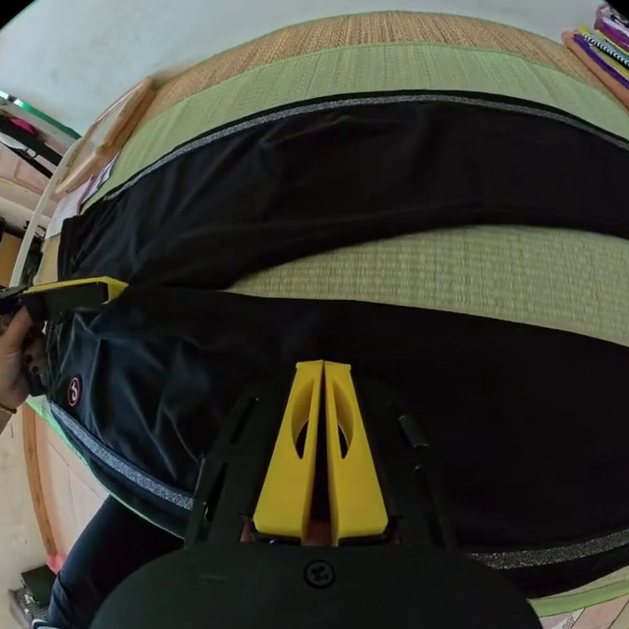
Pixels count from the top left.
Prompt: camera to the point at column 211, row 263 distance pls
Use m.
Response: Roughly 0.252 m.

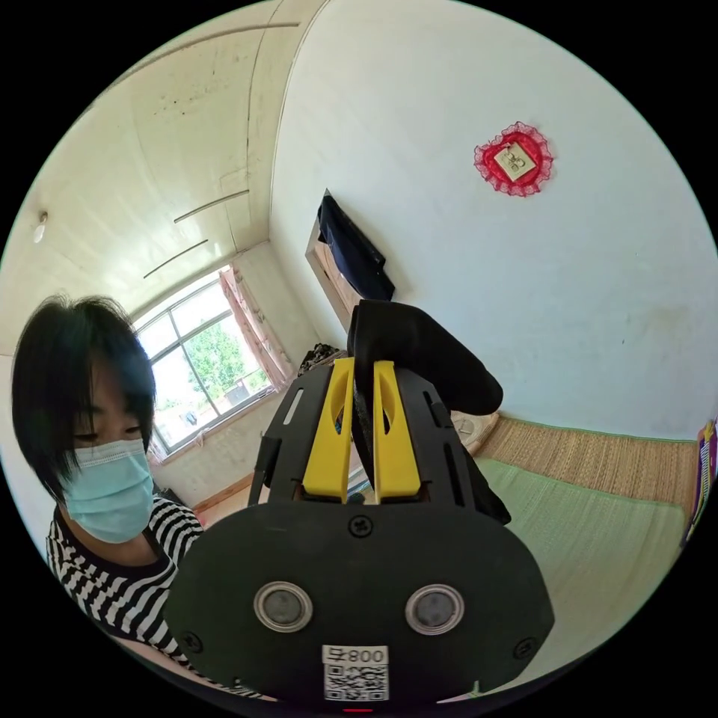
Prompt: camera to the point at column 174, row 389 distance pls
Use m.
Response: Roughly 3.501 m.

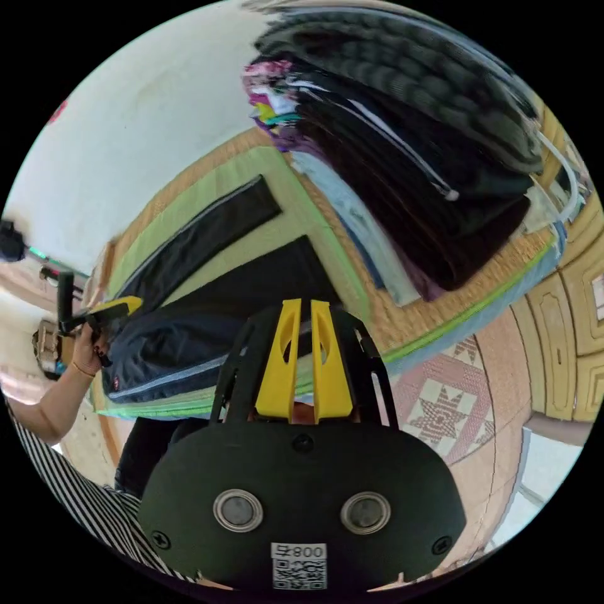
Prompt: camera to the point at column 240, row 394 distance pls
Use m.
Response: Roughly 0.062 m.

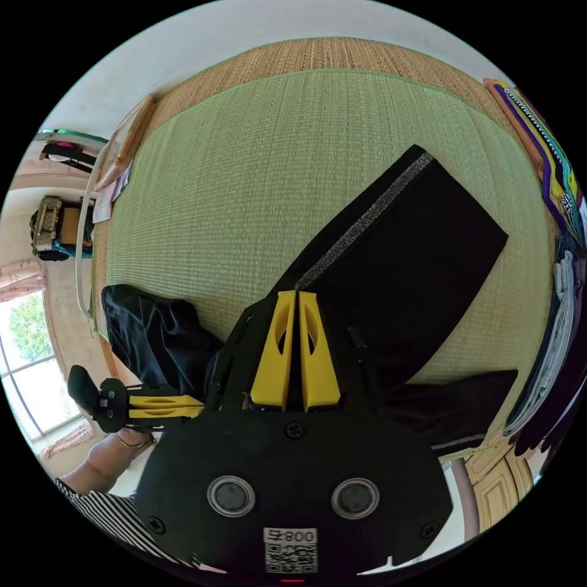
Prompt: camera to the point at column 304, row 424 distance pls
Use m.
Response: Roughly 0.046 m.

